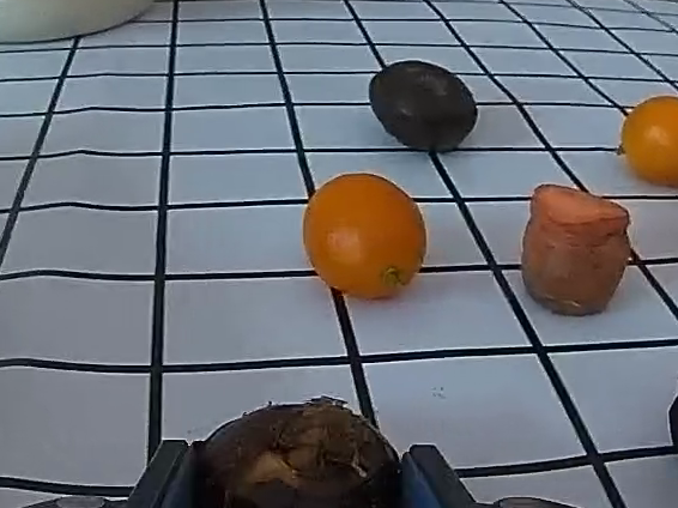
1. will need to grip the dark small fruit at (424, 108), how wide is it
Report lengths in cm. Number only.
3.8
2. i need the depth for the dark small fruit at (424, 108)
Report lengths in cm. Number only.
30.6
